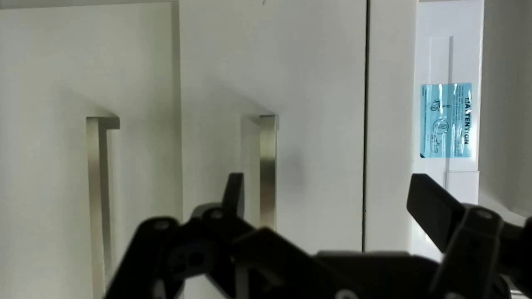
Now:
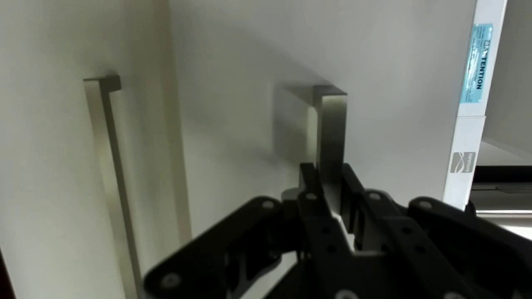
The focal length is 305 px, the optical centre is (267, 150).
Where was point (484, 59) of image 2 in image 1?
[468, 115]
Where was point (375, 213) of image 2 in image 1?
on the gripper
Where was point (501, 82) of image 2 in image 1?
[521, 151]
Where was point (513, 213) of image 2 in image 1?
out of view
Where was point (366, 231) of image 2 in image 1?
on the gripper
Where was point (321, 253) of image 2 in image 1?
on the gripper
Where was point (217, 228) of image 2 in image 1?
on the gripper
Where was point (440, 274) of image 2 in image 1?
on the gripper
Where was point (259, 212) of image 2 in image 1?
on the gripper
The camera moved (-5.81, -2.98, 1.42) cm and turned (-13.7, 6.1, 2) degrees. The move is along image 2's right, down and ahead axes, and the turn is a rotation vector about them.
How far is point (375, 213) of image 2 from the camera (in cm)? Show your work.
In image 1: it moves with the camera, so can't triangulate
Estimated depth: about 11.4 cm
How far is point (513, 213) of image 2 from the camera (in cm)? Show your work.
In image 1: out of view, so can't triangulate
Estimated depth: about 79.3 cm
